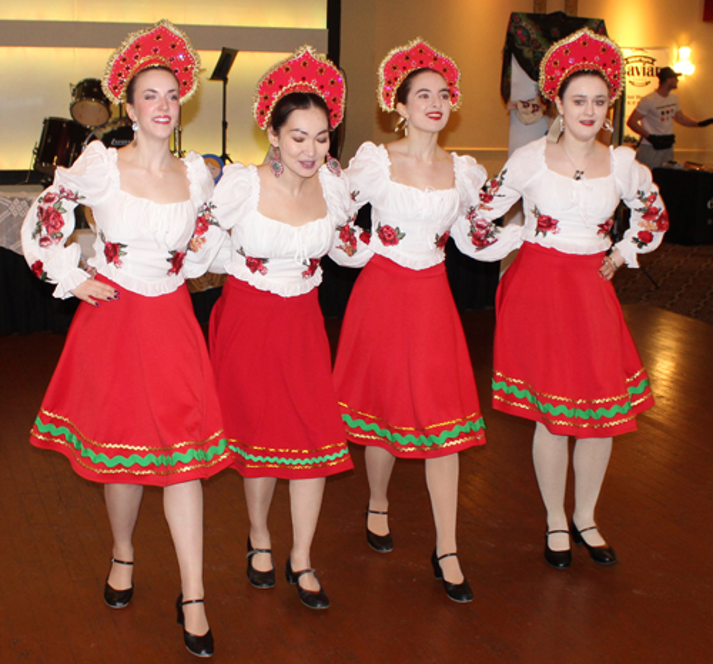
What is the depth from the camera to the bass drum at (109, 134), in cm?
555.9
